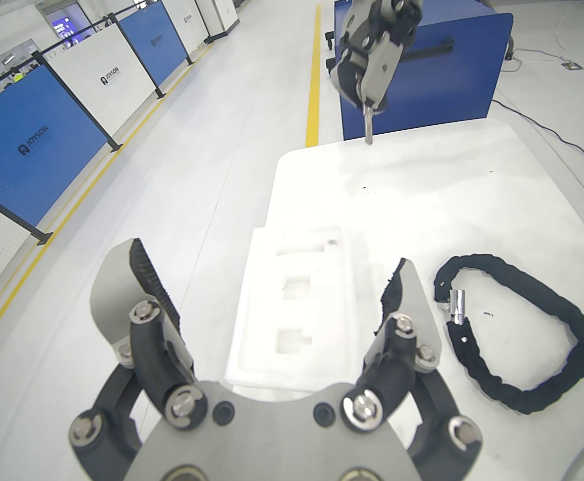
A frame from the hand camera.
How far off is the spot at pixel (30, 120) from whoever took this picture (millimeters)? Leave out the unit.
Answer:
2022
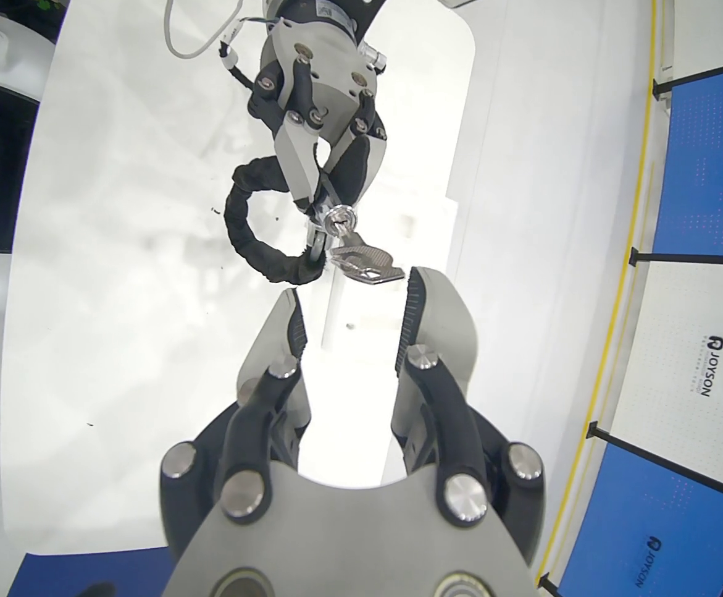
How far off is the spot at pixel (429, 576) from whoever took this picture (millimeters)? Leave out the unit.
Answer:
48
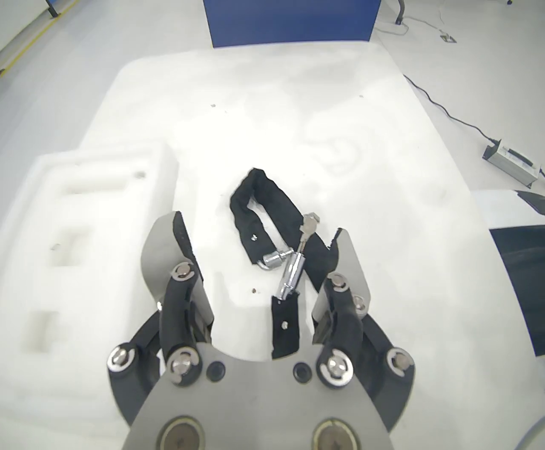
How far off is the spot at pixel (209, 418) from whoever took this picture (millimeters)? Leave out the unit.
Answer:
49
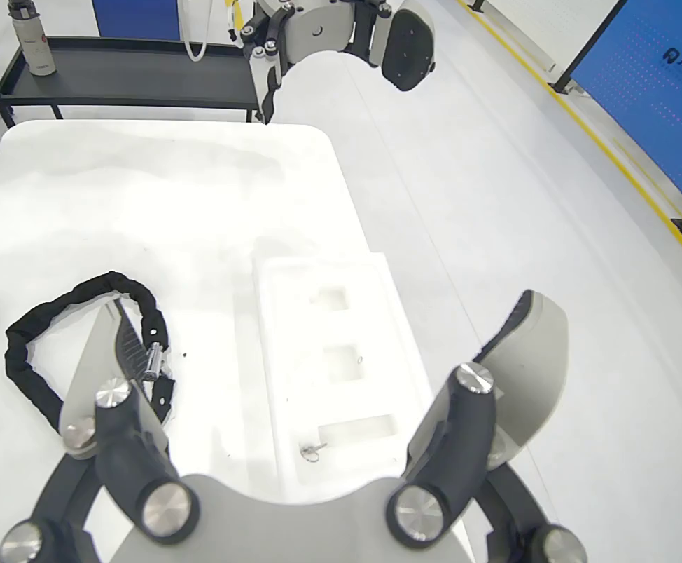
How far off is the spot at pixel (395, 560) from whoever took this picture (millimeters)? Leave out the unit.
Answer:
54
